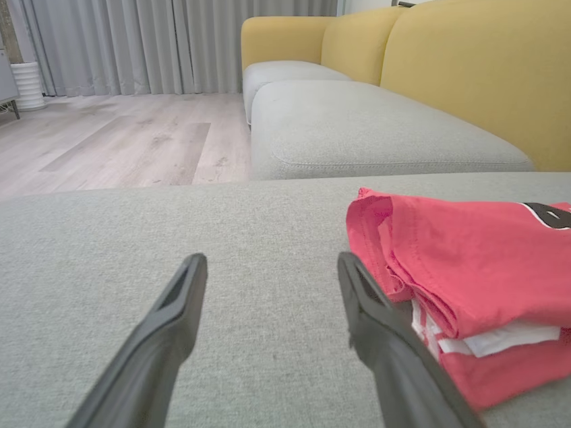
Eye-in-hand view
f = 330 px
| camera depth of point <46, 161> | 155.4 cm |
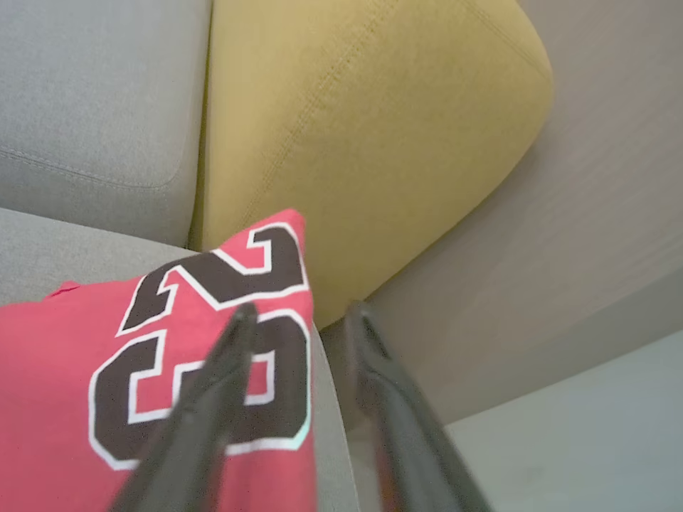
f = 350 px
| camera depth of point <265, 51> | 45.6 cm |
